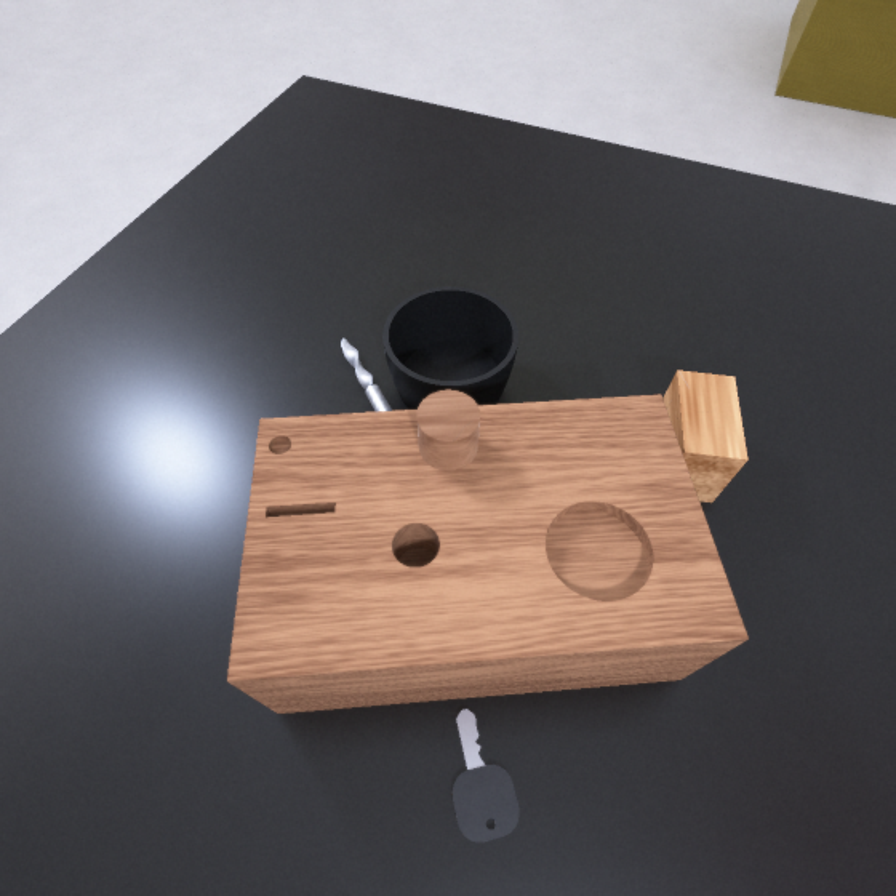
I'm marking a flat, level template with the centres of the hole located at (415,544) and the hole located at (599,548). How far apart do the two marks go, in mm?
74
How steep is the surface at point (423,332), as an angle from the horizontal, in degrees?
81
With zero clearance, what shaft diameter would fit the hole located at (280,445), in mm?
10
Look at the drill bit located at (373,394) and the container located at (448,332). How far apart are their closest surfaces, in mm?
9
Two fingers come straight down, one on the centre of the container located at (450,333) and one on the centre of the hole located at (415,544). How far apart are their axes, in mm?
147
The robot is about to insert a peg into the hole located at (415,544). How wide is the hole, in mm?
20
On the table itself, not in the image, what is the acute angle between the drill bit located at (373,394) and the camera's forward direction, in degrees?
28
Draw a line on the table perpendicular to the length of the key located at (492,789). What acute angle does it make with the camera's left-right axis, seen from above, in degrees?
14
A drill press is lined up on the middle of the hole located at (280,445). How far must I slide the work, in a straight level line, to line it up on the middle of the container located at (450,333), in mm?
125
